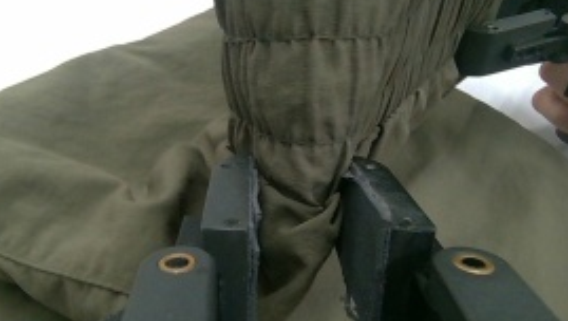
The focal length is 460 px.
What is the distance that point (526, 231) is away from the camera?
24.2 cm

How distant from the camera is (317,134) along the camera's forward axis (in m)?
0.100

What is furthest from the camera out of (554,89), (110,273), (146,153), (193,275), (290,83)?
(554,89)

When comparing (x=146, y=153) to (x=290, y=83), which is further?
(x=146, y=153)

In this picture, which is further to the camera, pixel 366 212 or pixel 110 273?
pixel 110 273

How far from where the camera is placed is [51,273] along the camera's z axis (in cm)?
14.8

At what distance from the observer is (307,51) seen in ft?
0.327

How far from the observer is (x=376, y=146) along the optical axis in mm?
131

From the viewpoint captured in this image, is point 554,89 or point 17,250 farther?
point 554,89

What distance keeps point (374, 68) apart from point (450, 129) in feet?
0.616

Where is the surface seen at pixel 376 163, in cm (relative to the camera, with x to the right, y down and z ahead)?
(2.0, 0.1, 10.4)

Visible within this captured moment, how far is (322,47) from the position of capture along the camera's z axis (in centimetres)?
10.0

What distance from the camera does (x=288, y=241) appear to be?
3.77 inches

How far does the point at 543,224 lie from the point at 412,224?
0.680 feet

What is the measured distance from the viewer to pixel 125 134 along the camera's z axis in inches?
8.05

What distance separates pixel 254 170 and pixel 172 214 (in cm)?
8.2

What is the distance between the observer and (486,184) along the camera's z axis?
255mm

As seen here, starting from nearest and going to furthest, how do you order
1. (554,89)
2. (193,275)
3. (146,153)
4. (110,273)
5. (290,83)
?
(193,275) < (290,83) < (110,273) < (146,153) < (554,89)

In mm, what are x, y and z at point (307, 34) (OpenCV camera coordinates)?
(5, -27, 100)

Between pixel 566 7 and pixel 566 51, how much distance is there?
4.1 cm

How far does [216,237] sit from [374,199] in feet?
0.096

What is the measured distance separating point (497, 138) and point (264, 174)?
0.221 meters

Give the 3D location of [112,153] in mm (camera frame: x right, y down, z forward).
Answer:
(-75, -3, 197)
